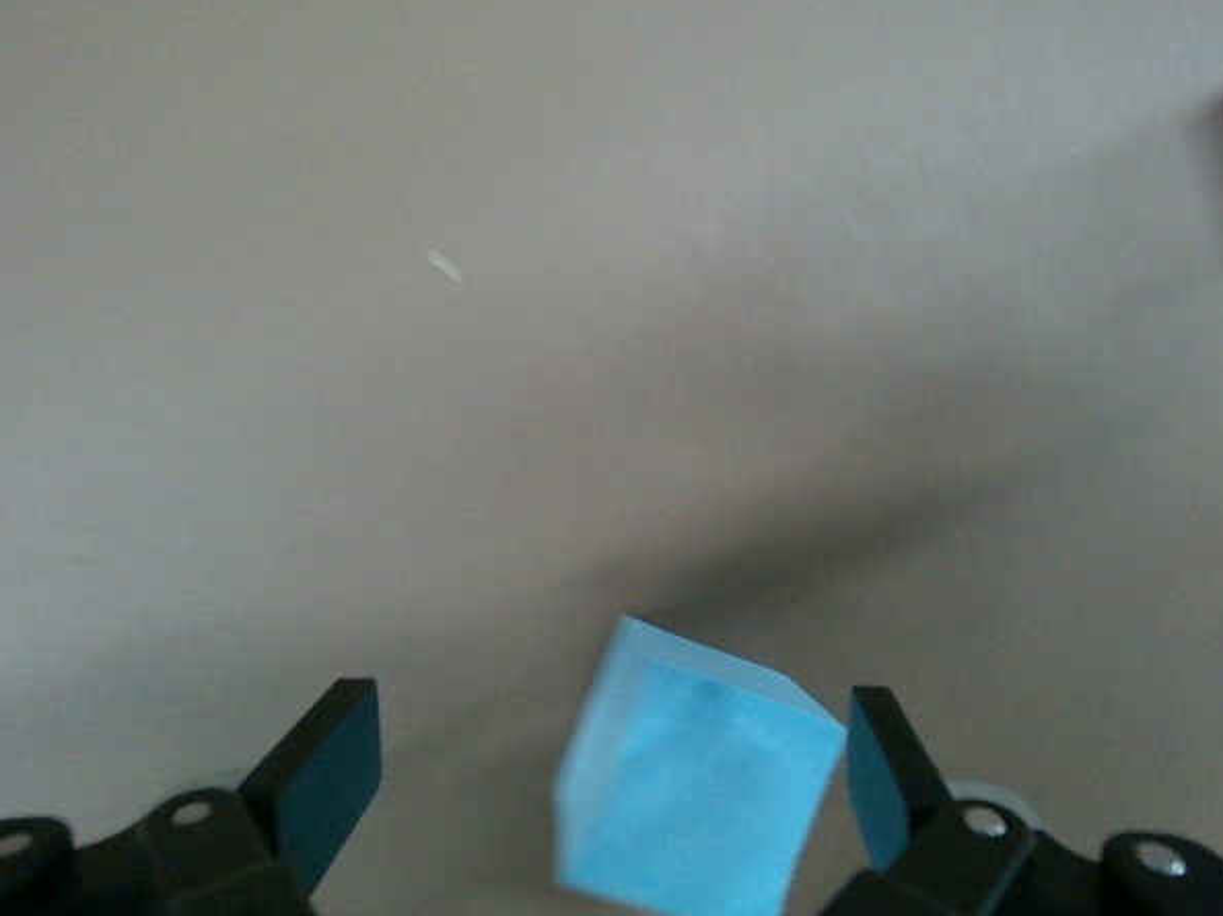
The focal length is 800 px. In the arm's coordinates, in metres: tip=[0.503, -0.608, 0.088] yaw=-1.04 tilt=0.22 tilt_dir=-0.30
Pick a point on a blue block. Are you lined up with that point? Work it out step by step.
Blue block: at (703, 756)
Spot straight below the gripper: (586, 641)
Offset right in the picture ~ 0.029 m
Offset up in the picture ~ -0.024 m
Picture right, in the arm's axes = (cos(yaw), sin(yaw)) = (cos(-1.04), sin(-1.04)) = (0.506, -0.862)
Picture up, in the arm's axes = (-sin(yaw), cos(yaw)) = (0.862, 0.506)
Move = offset right * picture right + offset up * picture up = 0.029 * (0.506, -0.862) + (-0.024) * (0.862, 0.506) = (-0.006, -0.037) m
Goal = tip + move = (0.503, -0.608) + (-0.006, -0.037) = (0.497, -0.645) m
Distance to move = sqrt((-0.006)**2 + (-0.037)**2) = 0.037 m
Lined up (within 0.02 m)? 0.037 >= 0.02, so no
